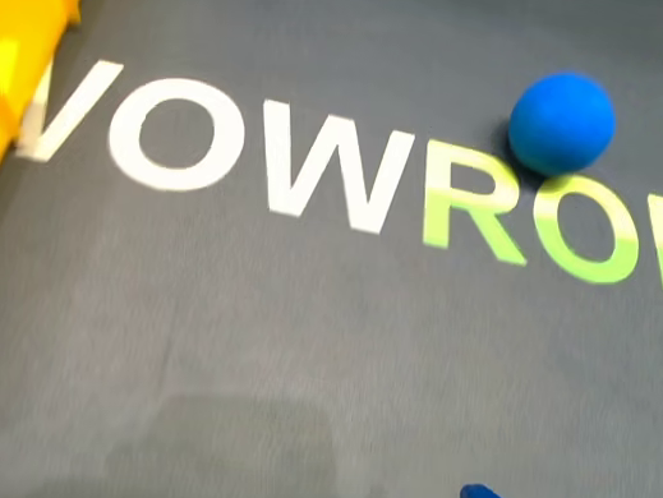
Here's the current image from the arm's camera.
more distant: the blue ball located at column 561, row 123 or the point at column 381, row 95 ... point at column 381, row 95
the point at column 650, row 185 depth (from camera) (meters) ... 0.18
closer to camera (the point at column 73, row 345 vs the point at column 248, row 68) ... point at column 73, row 345
point-to-point distance the point at column 381, row 95–the blue ball located at column 561, row 123 (meters) ... 0.06
the point at column 369, row 327 distance from lens (meters) ... 0.13
the point at column 233, row 411 z-depth (meters) ... 0.11
